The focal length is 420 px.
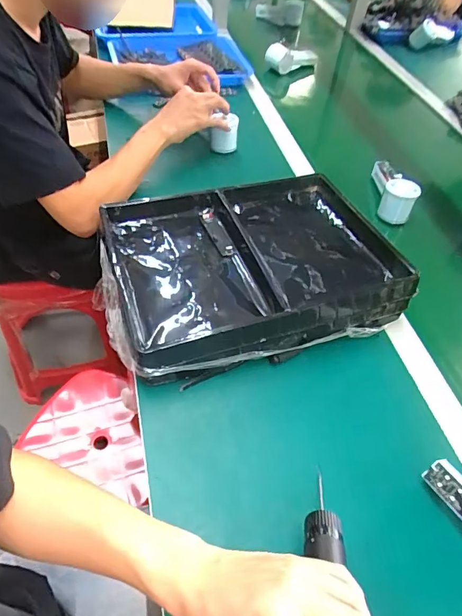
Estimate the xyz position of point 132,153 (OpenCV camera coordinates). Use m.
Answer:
(-0.164, -0.256, 0.706)

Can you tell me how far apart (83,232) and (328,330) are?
0.42 m

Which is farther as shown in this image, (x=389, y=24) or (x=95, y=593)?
(x=389, y=24)

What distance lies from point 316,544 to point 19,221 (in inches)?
25.69

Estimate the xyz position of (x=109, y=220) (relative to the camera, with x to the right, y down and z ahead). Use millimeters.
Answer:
(-180, -128, 624)

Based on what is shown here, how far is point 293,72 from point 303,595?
1.22m

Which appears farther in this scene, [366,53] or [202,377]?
[366,53]

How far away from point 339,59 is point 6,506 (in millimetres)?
1620

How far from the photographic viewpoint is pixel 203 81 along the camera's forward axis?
869mm

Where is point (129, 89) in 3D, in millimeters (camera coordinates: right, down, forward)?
(-220, -471, 925)

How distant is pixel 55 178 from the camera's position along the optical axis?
2.054 ft

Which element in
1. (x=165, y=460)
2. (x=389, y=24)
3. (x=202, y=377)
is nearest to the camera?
(x=165, y=460)

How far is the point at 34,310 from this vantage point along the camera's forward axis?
101.1cm

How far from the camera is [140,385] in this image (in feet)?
1.62

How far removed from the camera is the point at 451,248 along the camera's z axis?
77.8cm

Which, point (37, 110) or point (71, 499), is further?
point (37, 110)

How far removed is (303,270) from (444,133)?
2.631ft

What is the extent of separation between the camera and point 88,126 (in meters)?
1.27

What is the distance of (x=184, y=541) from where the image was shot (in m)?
0.34

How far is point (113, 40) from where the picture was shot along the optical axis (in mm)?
1147

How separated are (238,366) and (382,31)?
1.34 meters

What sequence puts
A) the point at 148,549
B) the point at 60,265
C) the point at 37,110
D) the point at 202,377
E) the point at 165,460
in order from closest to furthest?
1. the point at 148,549
2. the point at 165,460
3. the point at 202,377
4. the point at 37,110
5. the point at 60,265

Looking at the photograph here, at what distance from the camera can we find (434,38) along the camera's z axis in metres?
1.37
